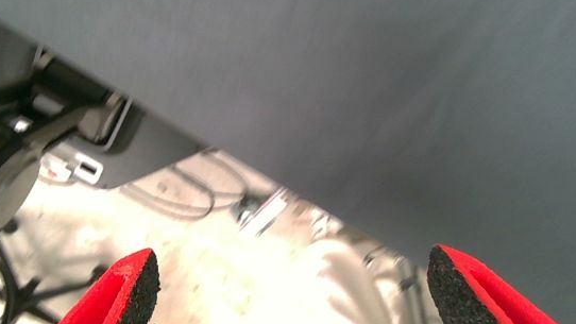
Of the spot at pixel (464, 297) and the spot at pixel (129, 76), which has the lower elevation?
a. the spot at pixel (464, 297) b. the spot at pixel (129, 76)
b
